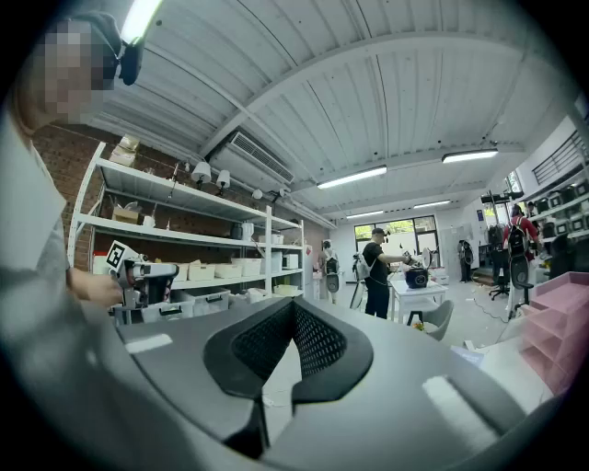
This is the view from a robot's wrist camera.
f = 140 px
estimated depth of the spot at pixel (346, 254) (cm):
583
closer to camera (the spot at pixel (317, 114) vs the spot at pixel (365, 271)):
spot at pixel (317, 114)
the spot at pixel (206, 149) range from camera (cm):
160
depth of the spot at pixel (346, 260) (cm):
577
range to the spot at pixel (185, 155) (cm):
152
